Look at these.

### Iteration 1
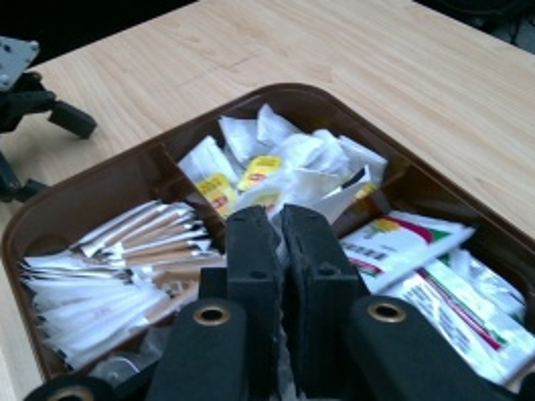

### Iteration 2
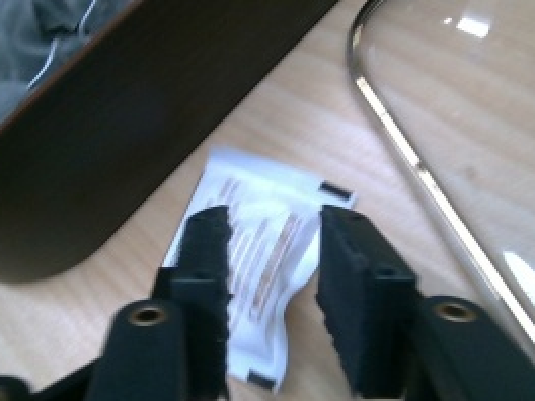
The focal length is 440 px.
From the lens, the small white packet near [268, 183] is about 15 centimetres away.
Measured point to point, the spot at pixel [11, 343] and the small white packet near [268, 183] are 10 centimetres apart.
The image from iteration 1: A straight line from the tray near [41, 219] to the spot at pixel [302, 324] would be 27 centimetres long.
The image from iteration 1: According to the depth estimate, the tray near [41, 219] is 29 centimetres from the camera.
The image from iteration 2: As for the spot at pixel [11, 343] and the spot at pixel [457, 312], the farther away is the spot at pixel [11, 343].
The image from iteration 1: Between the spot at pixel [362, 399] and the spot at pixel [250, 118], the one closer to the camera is the spot at pixel [362, 399].
